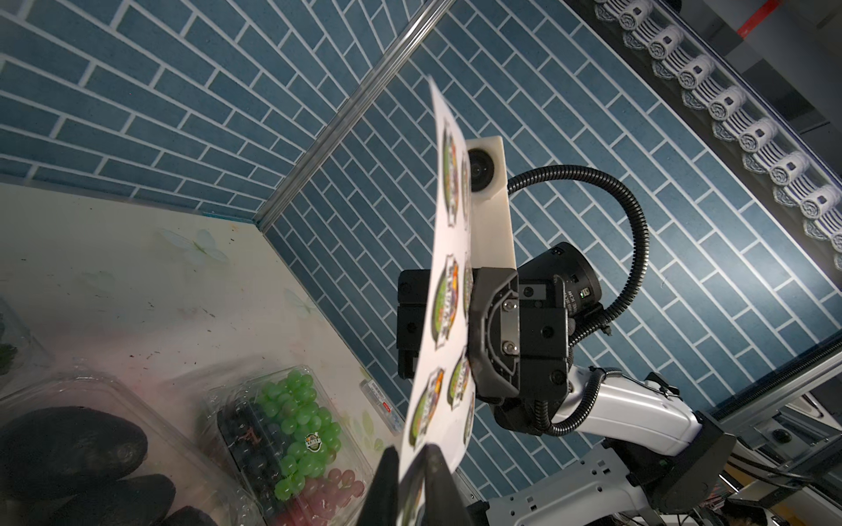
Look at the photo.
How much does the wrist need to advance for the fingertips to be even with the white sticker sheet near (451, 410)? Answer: 1.4 cm
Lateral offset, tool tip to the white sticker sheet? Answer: 1.5 cm right
